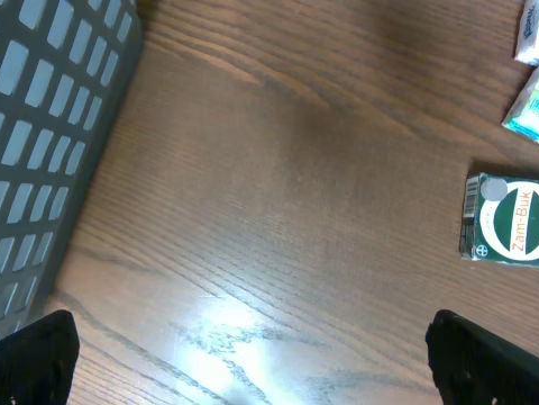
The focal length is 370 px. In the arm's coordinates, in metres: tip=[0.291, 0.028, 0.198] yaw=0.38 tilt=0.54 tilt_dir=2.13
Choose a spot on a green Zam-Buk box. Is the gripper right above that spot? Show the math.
Green Zam-Buk box: pixel (517, 208)
Where the gripper would land: (273, 264)
Error right in the picture ≈ 0.174 m
Error up in the picture ≈ 0.044 m
Picture right, in the arm's axes = (cos(yaw), sin(yaw)) = (cos(0.38), sin(0.38)) = (0.929, 0.371)
Picture up, in the arm's axes = (-sin(yaw), cos(yaw)) = (-0.371, 0.929)
Move = error right × picture right + error up × picture up = 0.174 × (0.929, 0.371) + 0.044 × (-0.371, 0.929) = (0.145, 0.105) m
Goal = tip + move = (0.291, 0.028) + (0.145, 0.105) = (0.436, 0.133) m
Distance to move = √(0.145² + 0.105²) = 0.179 m
Lined up (within 0.02 m)? 0.179 ≥ 0.02, so no
